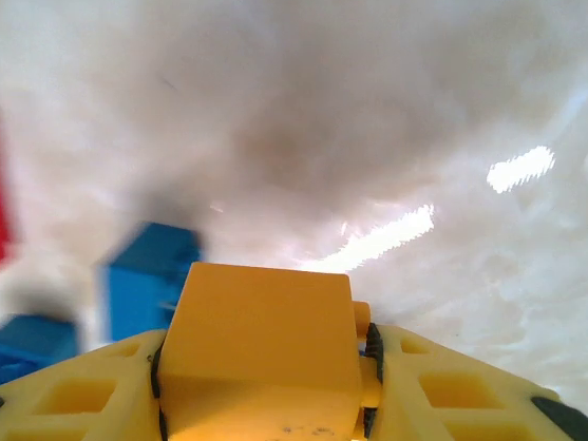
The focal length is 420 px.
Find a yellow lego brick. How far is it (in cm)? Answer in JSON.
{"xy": [259, 365], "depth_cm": 7.8}
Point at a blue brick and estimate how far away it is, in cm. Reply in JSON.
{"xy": [31, 343], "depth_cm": 16.6}
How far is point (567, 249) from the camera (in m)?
0.129
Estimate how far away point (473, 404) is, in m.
0.070
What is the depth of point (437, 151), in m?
0.126
